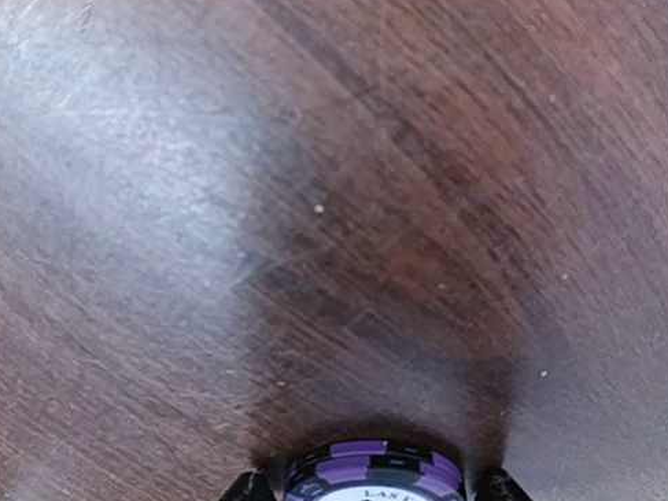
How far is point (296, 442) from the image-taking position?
0.286 feet

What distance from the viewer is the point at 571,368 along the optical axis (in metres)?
0.071

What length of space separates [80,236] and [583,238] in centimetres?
7.6

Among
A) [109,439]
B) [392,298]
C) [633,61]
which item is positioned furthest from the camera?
[109,439]

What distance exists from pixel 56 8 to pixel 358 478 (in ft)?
0.300

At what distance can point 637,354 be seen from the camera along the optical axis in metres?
0.068

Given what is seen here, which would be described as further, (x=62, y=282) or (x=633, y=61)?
(x=62, y=282)

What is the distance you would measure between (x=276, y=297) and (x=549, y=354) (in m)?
0.045

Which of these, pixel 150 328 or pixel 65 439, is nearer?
pixel 150 328

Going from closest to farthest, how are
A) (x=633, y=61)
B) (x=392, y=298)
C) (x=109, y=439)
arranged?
(x=633, y=61), (x=392, y=298), (x=109, y=439)

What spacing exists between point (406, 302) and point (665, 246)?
0.041 metres

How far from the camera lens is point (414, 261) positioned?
0.063m

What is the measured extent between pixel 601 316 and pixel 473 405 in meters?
0.027

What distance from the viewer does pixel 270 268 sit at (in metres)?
0.066

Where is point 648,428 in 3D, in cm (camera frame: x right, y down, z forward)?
(6.6, 3.9, 7.9)

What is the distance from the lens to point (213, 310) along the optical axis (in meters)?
0.072

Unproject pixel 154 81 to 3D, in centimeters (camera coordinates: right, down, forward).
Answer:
(-2.3, -2.1, 5.4)

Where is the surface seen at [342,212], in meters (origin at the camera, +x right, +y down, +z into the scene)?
(0.001, -0.005, 0.061)

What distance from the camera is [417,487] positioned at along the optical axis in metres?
0.081

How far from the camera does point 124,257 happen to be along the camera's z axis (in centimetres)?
6.9

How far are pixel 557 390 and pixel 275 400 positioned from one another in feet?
0.167

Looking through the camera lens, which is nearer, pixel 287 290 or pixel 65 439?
pixel 287 290

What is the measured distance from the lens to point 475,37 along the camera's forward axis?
0.048m
